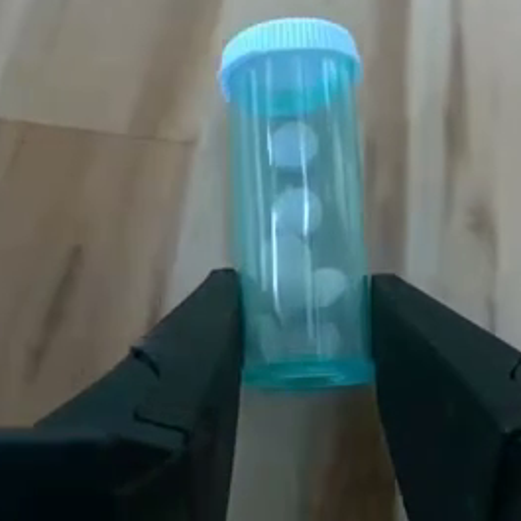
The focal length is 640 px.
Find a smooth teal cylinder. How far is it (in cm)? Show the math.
Position in the image: (295, 69)
Edges: (289, 20), (304, 387)
Span in the image = sqrt((304 - 289)**2 + (387 - 20)**2) = 367 px
Physical span ~ 6.3 cm
Depth = focal length * physical span / span in the image = 640 * 6.3 / 367 = 11.0 cm
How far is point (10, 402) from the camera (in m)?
0.108
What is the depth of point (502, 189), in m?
0.131
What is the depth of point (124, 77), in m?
0.138
